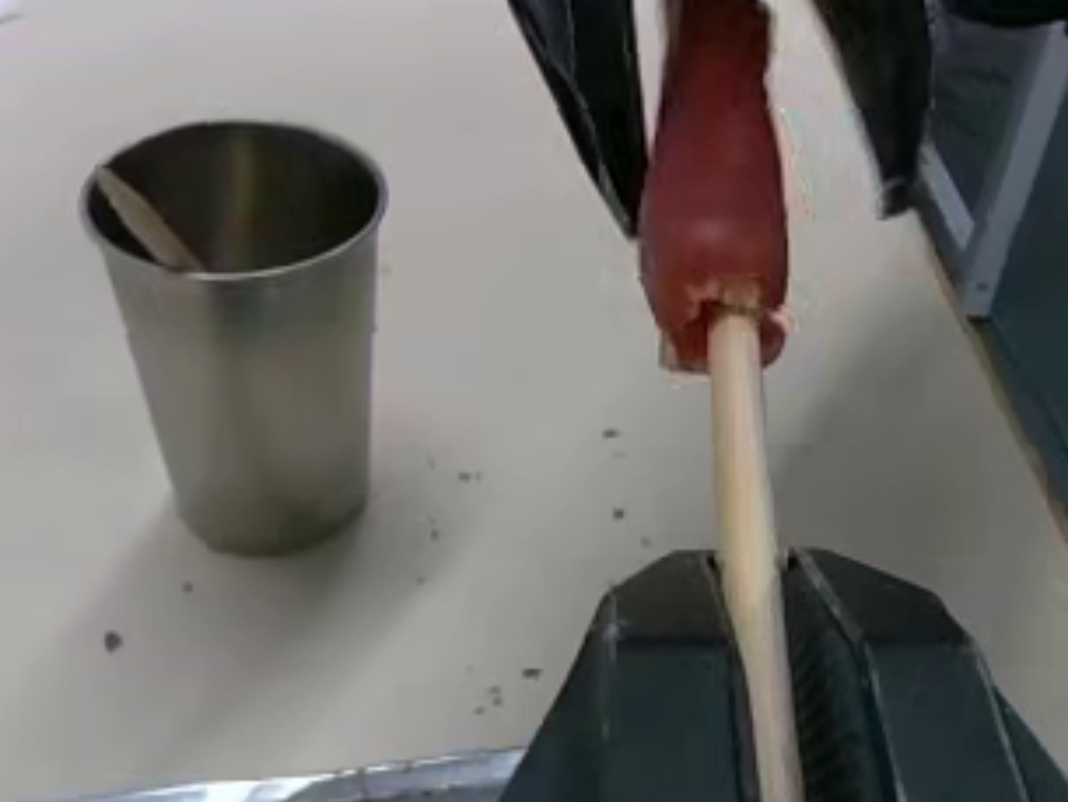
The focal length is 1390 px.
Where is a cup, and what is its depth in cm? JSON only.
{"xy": [239, 337], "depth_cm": 26.9}
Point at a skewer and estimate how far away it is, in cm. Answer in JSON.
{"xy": [747, 558], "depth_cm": 9.6}
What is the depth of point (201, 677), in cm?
28.4
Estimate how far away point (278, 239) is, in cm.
30.3
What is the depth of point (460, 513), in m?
0.326
